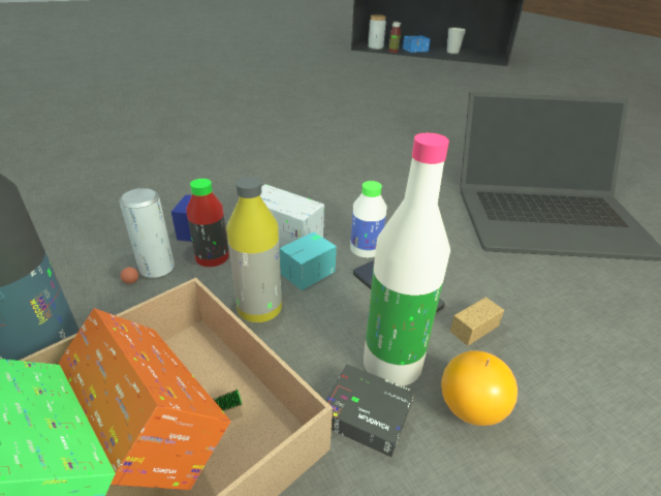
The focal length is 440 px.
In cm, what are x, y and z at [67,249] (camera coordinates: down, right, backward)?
(0.3, -44.2, -73.7)

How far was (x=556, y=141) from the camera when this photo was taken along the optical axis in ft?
3.00

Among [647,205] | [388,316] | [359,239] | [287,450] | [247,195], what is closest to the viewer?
[287,450]

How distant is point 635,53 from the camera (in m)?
2.18

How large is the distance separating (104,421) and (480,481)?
0.36 meters

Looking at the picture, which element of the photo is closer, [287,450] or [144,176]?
[287,450]

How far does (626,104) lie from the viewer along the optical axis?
898mm

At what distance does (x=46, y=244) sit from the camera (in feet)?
2.45

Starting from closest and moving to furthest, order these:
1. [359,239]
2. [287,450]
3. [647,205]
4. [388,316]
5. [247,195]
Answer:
1. [287,450]
2. [388,316]
3. [247,195]
4. [359,239]
5. [647,205]

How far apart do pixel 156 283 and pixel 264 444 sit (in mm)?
326

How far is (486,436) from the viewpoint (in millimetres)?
485

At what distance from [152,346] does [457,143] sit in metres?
0.96

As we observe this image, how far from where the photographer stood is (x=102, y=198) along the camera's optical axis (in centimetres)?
87.5

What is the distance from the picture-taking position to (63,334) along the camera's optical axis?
50.7 centimetres

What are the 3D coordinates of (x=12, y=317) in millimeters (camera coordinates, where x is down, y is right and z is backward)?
(72, -328, -452)

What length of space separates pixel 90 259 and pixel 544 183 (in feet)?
2.91

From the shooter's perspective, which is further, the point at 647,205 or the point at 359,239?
the point at 647,205

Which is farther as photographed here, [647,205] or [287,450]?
[647,205]

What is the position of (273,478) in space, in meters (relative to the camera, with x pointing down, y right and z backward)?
(0.213, -0.053, -0.404)

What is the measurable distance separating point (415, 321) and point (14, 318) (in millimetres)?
419

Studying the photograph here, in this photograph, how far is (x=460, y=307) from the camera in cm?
65.2

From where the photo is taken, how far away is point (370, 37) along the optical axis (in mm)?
2020

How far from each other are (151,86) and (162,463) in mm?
1428
